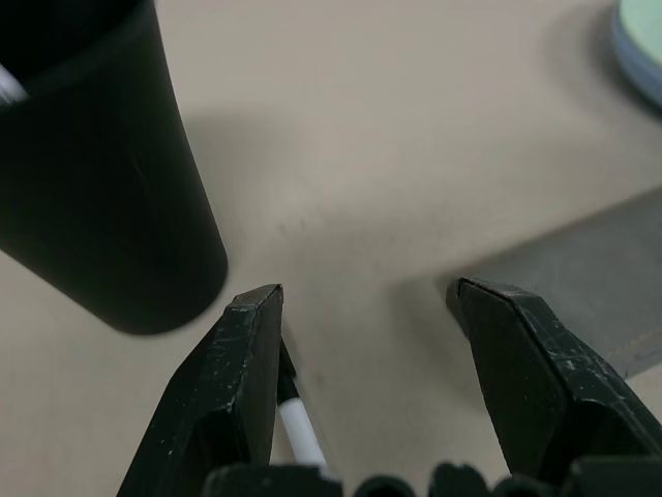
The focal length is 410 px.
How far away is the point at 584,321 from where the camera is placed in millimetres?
154

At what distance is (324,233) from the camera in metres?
0.216

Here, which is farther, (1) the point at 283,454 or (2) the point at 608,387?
(1) the point at 283,454

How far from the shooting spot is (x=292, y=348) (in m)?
0.182

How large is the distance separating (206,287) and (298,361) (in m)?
0.054

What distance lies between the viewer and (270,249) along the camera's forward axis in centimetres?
21.2

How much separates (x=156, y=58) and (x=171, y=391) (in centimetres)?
8.8

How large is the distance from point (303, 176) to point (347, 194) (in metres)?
0.029

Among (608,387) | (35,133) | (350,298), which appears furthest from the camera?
(350,298)

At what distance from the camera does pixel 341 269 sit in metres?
0.203

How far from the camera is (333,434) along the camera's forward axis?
16.1 centimetres

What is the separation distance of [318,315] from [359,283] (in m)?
0.026

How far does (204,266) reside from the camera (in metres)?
0.178

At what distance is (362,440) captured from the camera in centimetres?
15.9

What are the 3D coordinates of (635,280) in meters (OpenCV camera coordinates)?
(0.123, 0.012, 0.162)

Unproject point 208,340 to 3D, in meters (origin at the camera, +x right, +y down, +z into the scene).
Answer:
(-0.022, 0.016, 0.072)

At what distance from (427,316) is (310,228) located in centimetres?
7.6

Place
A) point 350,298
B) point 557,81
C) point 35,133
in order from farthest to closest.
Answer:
point 557,81, point 350,298, point 35,133

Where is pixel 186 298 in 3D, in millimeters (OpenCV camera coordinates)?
(-64, 21, 179)

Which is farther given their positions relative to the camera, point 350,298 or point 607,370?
point 350,298

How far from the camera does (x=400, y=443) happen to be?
0.158 metres

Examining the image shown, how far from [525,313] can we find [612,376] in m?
0.017

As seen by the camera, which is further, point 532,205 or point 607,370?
point 532,205
